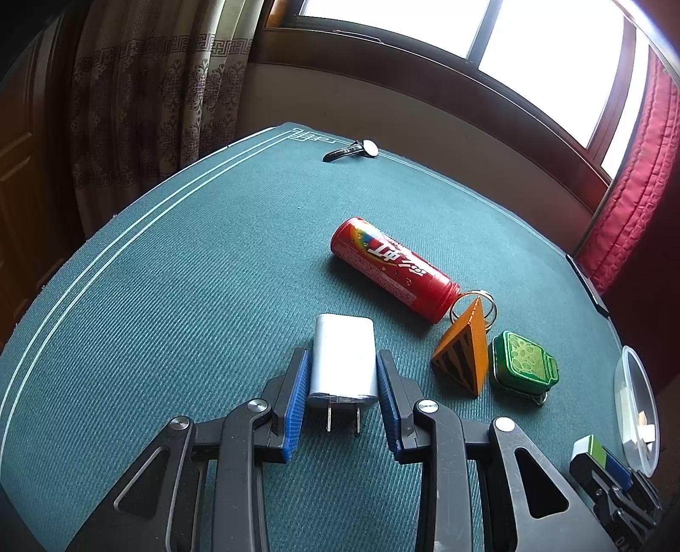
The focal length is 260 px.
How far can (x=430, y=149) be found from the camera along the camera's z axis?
0.542 meters

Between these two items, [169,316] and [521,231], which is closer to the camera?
[169,316]

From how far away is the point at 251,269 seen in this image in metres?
0.163

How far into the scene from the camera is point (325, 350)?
11.3cm

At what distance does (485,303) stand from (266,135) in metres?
0.379

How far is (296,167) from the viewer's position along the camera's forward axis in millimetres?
285

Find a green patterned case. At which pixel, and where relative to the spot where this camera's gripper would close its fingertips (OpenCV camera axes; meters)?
[522, 361], offset (0.126, 0.016, 0.013)

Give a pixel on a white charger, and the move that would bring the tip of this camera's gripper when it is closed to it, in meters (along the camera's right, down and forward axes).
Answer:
(344, 361), offset (0.002, -0.003, -0.021)

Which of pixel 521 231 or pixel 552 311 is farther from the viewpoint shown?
pixel 521 231

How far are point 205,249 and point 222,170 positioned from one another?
13.2 centimetres

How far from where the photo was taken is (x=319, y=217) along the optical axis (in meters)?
0.221

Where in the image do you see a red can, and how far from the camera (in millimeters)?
[391, 267], 162 millimeters

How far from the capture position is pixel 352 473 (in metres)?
0.097

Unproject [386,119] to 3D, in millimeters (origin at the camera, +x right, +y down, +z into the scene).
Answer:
(109, -397, 523)

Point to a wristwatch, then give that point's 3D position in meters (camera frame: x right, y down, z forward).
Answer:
(352,150), at (0.017, -0.195, 0.337)

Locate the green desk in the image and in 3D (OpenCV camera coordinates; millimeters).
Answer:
(169,276), at (-108, -7, 140)

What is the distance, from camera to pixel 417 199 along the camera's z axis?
0.306 m

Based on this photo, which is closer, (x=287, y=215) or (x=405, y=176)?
(x=287, y=215)

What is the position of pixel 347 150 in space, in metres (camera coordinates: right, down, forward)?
(0.010, -0.189, 0.328)

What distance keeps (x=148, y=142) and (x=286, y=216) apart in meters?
0.658

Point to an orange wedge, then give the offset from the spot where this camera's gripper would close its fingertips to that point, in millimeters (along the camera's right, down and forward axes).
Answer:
(460, 352), offset (67, 2, 1)

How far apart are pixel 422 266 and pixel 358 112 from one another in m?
0.546

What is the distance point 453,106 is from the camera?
461 millimetres
